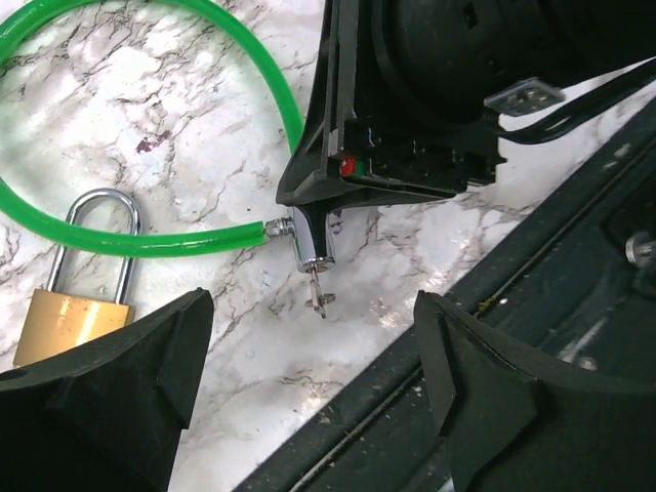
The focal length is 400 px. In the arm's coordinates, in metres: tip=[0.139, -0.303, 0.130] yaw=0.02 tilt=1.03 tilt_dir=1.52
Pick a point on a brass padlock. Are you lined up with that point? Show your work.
Brass padlock: at (63, 322)
Going straight down, the gripper lands at: (299, 305)
Gap right in the picture ≈ -0.139 m
Gap up in the picture ≈ -0.011 m
Picture right, in the arm's axes = (cos(yaw), sin(yaw)) = (cos(0.02), sin(0.02)) = (1.000, 0.020)
Picture up, in the arm's axes = (-sin(yaw), cos(yaw)) = (-0.020, 1.000)
Move = gap right × picture right + gap up × picture up = -0.139 × (1.000, 0.020) + (-0.011) × (-0.020, 1.000) = (-0.139, -0.014) m
Goal = tip + move = (0.139, -0.303) + (-0.139, -0.014) = (0.000, -0.317) m
Distance to move = √((-0.139)² + (-0.014)²) = 0.140 m
Lined up (within 0.02 m)? 0.140 ≥ 0.02, so no
